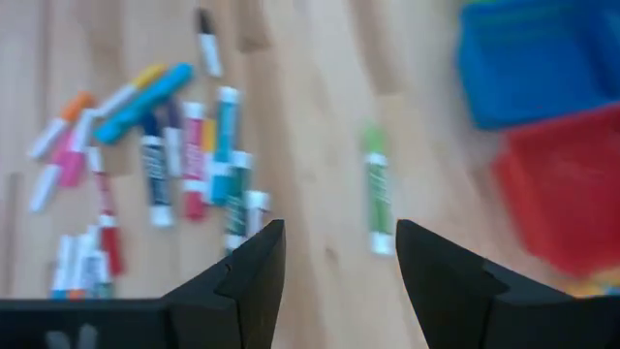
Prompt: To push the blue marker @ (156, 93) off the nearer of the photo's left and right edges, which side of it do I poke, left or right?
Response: right

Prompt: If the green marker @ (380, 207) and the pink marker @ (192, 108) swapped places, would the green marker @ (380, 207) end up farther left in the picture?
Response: yes

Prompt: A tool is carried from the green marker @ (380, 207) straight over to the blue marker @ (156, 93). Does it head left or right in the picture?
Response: left

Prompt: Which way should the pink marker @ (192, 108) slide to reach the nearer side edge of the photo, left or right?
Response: left

